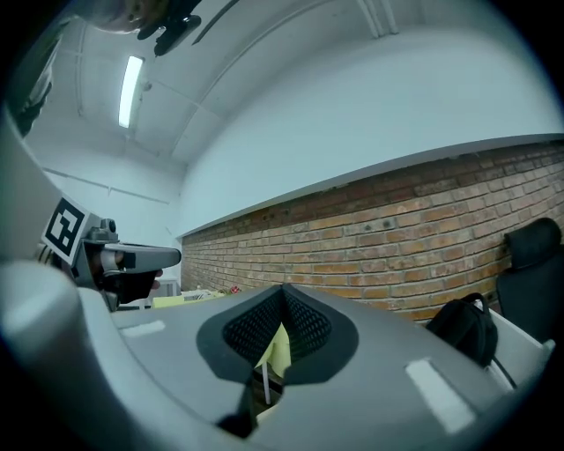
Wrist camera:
> Find the distance between the spot at pixel (x=202, y=253) and the camera. (Unit: cm)
About 154.2 centimetres.
> What's the distance from my viewpoint to the spot at pixel (x=194, y=138) (cm)?
About 195.8 centimetres.
> How far are the spot at pixel (x=315, y=276) and the spot at pixel (x=202, y=253) from each other (cm)?
About 150.2 centimetres.
> Camera distance of the spot at pixel (x=315, y=276) (cm)?
About 65.8 centimetres.
